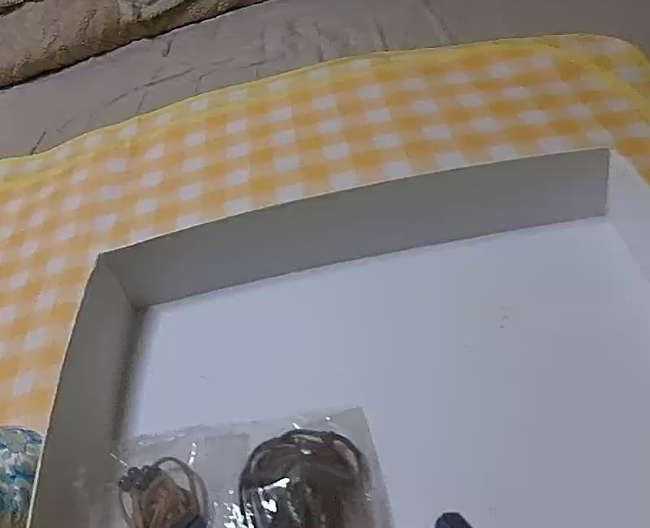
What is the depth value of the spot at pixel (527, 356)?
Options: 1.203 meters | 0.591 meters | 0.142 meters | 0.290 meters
0.290 meters

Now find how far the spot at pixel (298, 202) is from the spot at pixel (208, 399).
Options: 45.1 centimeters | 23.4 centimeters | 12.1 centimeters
12.1 centimeters

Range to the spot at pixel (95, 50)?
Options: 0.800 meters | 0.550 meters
0.800 meters

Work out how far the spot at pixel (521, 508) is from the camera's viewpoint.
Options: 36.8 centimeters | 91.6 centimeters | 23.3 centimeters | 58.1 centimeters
23.3 centimeters

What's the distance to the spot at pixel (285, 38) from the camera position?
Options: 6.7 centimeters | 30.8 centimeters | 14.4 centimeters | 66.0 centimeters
66.0 centimeters

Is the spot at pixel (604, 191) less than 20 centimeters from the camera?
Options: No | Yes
No

